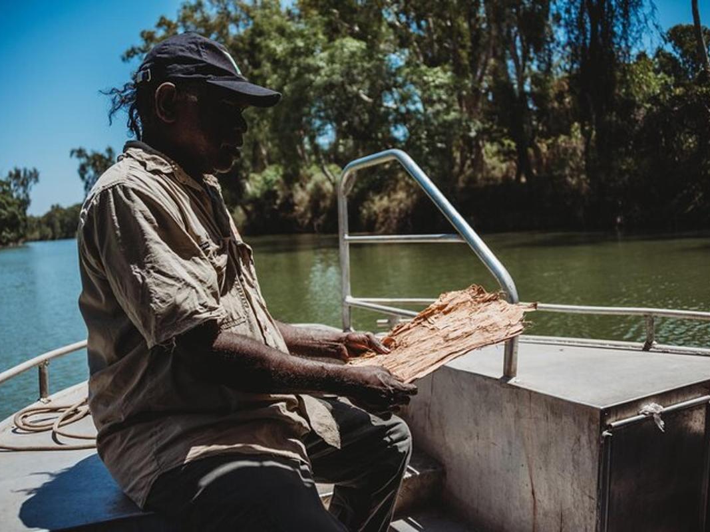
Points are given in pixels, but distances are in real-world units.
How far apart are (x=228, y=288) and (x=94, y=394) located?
398 mm

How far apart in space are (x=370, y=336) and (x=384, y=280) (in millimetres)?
12767

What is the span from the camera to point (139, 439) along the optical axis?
54.3 inches

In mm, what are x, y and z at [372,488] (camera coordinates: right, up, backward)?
(50, -642, -1763)

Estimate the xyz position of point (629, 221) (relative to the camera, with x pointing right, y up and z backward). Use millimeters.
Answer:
(9612, 1576, -21496)

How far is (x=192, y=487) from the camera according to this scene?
131 cm

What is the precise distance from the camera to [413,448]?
2640 mm

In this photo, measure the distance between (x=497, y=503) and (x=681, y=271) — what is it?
420 inches

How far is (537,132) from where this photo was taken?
24263 millimetres

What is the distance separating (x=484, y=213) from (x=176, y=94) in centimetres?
2476

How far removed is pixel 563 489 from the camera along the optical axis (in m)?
1.97

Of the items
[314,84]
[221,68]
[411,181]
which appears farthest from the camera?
[411,181]

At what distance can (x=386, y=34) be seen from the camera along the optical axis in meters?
24.7

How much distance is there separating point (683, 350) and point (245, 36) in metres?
28.7

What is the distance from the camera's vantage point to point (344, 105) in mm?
23029

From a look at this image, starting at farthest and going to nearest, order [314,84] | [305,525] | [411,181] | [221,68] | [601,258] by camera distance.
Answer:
1. [411,181]
2. [314,84]
3. [601,258]
4. [221,68]
5. [305,525]

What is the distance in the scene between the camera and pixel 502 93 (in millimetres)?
23707

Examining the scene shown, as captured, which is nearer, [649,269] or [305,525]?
[305,525]

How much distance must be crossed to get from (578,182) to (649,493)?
74.0ft

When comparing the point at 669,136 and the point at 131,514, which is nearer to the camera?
the point at 131,514

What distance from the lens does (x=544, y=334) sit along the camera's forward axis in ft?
26.8

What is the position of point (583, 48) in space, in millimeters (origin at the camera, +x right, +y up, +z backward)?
(7037, 6701, -18840)
